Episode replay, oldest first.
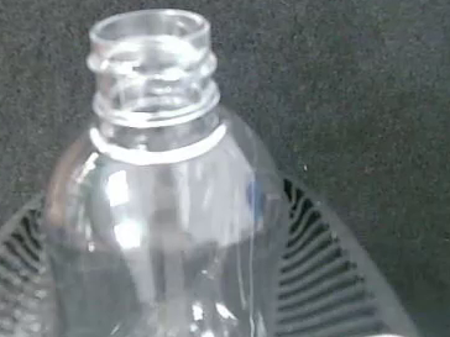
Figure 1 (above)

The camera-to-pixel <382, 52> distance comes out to 7.0 in.
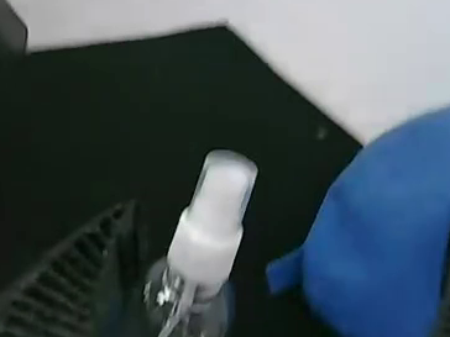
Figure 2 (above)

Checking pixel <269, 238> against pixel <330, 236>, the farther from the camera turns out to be pixel <269, 238>.
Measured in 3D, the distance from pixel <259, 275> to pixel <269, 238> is 1.2 in.
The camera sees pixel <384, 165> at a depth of 11.9 in.
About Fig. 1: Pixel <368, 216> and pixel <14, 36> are 5.0 in apart.
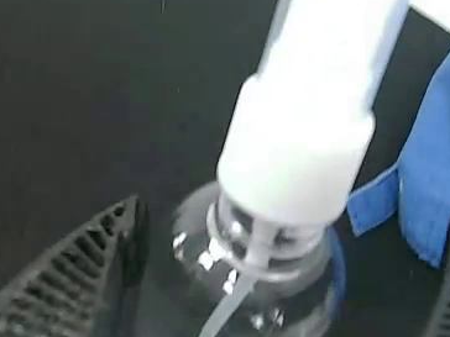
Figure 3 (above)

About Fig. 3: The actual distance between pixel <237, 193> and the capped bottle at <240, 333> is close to 1.3 in.
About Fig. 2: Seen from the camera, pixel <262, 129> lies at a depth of 17.6 in.
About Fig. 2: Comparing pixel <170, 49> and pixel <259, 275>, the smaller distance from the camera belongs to pixel <259, 275>.
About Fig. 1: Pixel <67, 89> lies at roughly 7.0 in from the camera.
